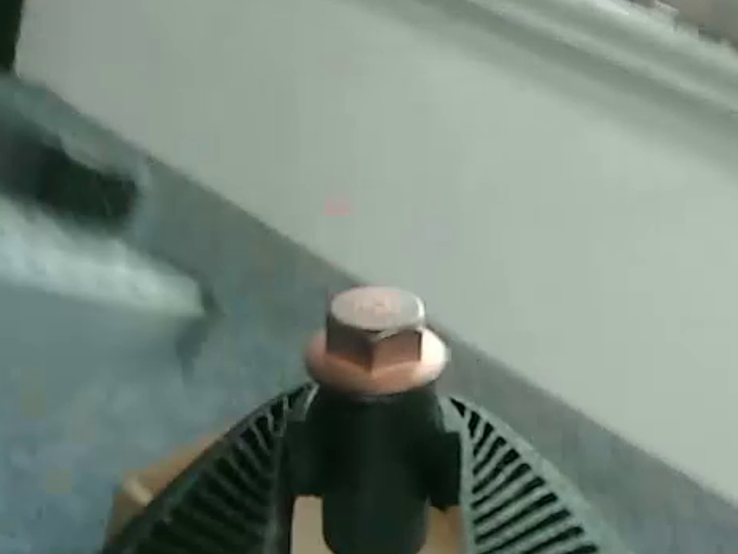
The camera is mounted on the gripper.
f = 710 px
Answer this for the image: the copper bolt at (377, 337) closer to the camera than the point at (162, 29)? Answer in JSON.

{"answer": true}

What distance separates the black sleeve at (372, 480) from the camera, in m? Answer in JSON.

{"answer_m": 0.113}

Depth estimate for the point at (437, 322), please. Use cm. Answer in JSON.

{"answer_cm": 55.4}

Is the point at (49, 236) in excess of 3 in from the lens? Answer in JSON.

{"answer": true}

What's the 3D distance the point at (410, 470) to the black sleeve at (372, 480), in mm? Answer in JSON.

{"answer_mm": 6}

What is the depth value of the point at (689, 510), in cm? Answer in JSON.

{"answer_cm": 44.7}

